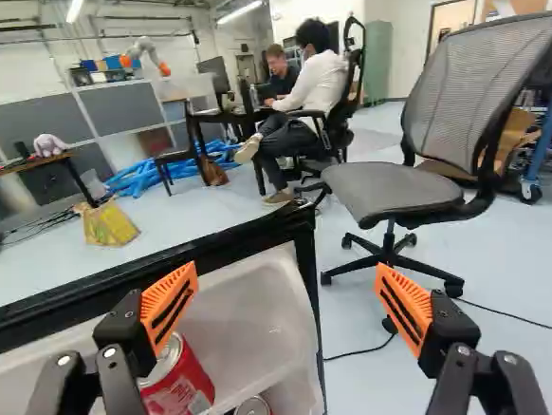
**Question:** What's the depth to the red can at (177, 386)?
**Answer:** Maybe 0.21 metres.

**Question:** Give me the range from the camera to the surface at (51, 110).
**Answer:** 2.52 metres.

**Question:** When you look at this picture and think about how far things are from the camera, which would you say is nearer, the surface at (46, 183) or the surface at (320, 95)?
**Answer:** The surface at (320, 95) is closer.

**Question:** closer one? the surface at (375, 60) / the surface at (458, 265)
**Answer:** The surface at (458, 265) is nearer the lens.

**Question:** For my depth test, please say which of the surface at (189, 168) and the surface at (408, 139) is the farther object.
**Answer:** My answer is the surface at (189, 168).

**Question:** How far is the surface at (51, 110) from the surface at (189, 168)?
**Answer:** Approximately 1.47 metres.

